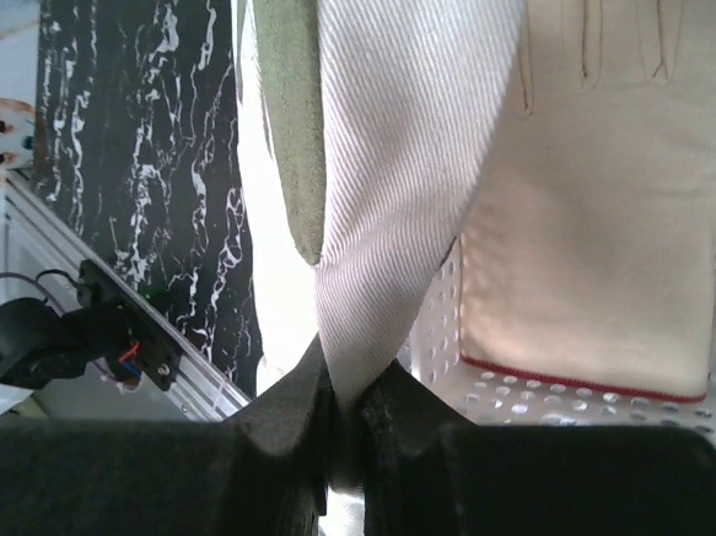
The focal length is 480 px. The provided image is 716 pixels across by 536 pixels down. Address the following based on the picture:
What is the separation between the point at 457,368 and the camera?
0.31m

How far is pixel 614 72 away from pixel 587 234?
0.08 m

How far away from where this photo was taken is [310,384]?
9.4cm

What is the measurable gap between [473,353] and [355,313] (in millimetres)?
225

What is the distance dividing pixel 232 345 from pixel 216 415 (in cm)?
9.8

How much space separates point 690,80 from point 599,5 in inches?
2.15

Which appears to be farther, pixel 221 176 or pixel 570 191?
pixel 221 176

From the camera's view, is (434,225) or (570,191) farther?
(570,191)

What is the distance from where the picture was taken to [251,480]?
0.110 ft

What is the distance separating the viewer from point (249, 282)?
0.46 meters

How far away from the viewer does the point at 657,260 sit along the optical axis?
8.83 inches

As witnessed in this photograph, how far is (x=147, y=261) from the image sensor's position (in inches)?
21.57

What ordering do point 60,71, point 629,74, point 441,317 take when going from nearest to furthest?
point 629,74 → point 441,317 → point 60,71

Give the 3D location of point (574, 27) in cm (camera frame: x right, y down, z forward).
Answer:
(10.3, -11.5, 22.8)

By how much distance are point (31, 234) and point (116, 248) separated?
221 mm

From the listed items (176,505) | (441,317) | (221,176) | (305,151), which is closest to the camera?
(176,505)

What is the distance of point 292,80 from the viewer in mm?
83

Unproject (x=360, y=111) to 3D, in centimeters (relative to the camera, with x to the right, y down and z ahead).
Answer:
(0.0, -2.6, 8.0)

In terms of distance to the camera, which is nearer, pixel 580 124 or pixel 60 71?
pixel 580 124

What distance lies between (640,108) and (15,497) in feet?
0.83

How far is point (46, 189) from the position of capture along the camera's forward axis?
64.6cm

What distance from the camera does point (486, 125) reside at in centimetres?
8.2

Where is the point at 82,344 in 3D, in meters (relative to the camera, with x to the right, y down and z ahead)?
(-0.299, 0.083, 0.519)
